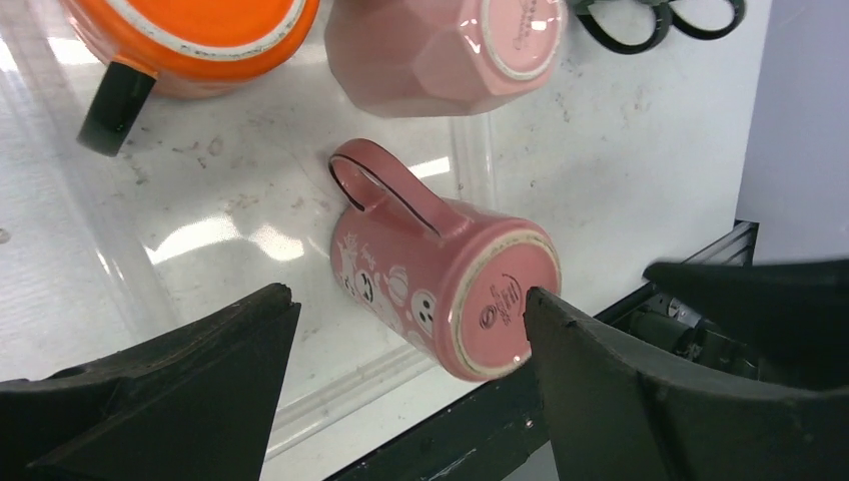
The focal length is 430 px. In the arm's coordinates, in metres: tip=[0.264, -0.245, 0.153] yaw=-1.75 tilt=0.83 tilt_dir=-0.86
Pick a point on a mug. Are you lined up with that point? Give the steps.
Mug: pixel (441, 261)
Going straight down, the gripper lands at: (284, 221)
Gap right in the image ≈ 0.038 m
Gap up in the image ≈ -0.003 m
Image right, in the arm's axes = (cos(yaw), sin(yaw)) = (cos(-1.75), sin(-1.75)) = (-0.178, -0.984)
Image up, in the arm's axes = (-sin(yaw), cos(yaw)) = (0.984, -0.178)
Move = gap right × image right + gap up × image up = 0.038 × (-0.178, -0.984) + (-0.003) × (0.984, -0.178) = (-0.010, -0.037) m
New position = tip + move = (0.264, -0.245) + (-0.010, -0.037) = (0.254, -0.282) m
Length of the move = √((-0.010)² + (-0.037)²) = 0.038 m
Lined up (within 0.02 m)? 0.038 ≥ 0.02, so no
